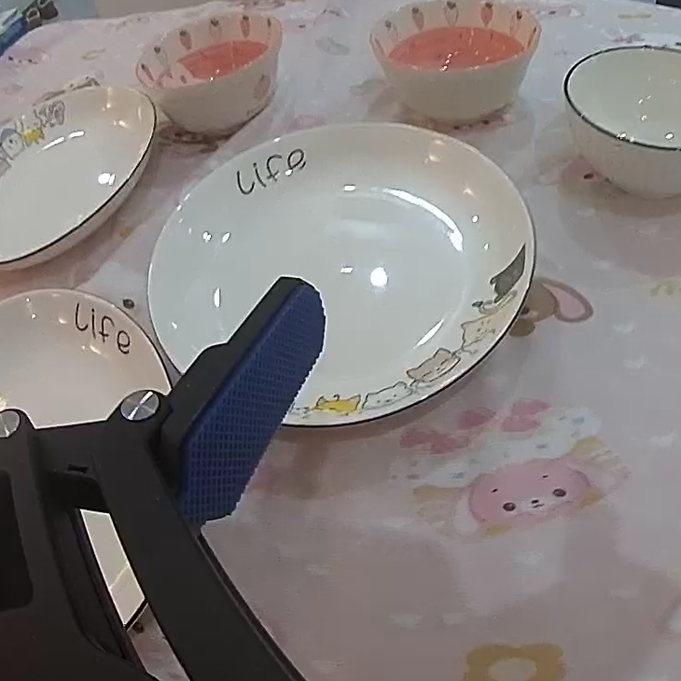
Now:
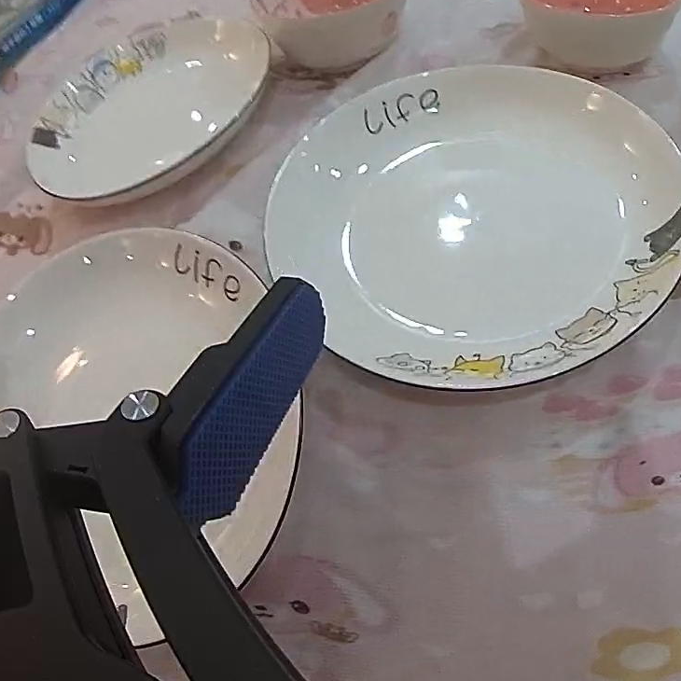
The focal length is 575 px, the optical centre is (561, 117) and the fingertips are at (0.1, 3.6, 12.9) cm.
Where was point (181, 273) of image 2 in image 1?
[81, 330]
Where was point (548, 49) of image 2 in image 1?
[410, 104]
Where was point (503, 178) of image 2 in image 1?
[358, 230]
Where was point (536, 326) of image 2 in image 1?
[388, 366]
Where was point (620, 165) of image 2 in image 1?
[464, 212]
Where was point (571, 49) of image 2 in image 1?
[430, 102]
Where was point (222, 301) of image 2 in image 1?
[116, 355]
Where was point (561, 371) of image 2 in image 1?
[405, 406]
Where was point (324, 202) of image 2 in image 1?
[199, 261]
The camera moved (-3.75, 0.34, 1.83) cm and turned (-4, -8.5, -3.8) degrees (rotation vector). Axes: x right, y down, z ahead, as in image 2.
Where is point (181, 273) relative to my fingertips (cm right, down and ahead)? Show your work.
Match in image 1: (81, 330)
Lens distortion: too large to triangulate
Depth ≈ 22.2 cm
Right of the camera ≈ -18.1 cm
Down from the camera ≈ 7.4 cm
From the fingertips = (right, down, depth) - fingertips = (-18.1, 7.4, 22.2) - (0.1, 3.6, 12.9) = (-18.2, 3.8, 9.3) cm
Would closing now pinch that exact spot? no
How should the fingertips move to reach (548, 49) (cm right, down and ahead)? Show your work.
Match in image 1: (410, 104)
Lens distortion: too large to triangulate
Depth ≈ 38.2 cm
Right of the camera = (x - centre x) * depth / focal length = (548 - 561) * 38.2 / 575 = -0.9 cm
Down from the camera = (y - centre y) * depth / focal length = (49 - 117) * 38.2 / 575 = -4.5 cm
From the fingertips = (right, down, depth) - fingertips = (-0.9, -4.5, 38.2) - (0.1, 3.6, 12.9) = (-1.0, -8.1, 25.3) cm
Would closing now pinch that exact spot? no
